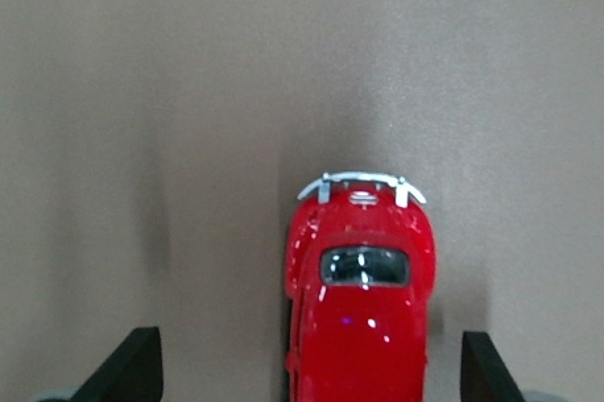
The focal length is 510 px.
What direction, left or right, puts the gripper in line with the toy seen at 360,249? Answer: right
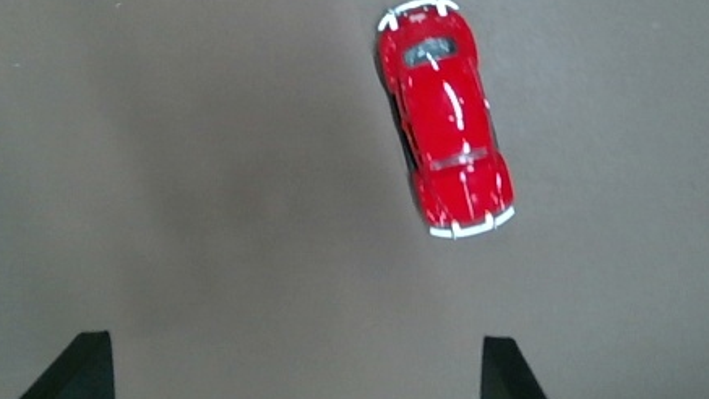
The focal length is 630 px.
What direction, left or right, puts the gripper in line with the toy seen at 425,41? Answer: right
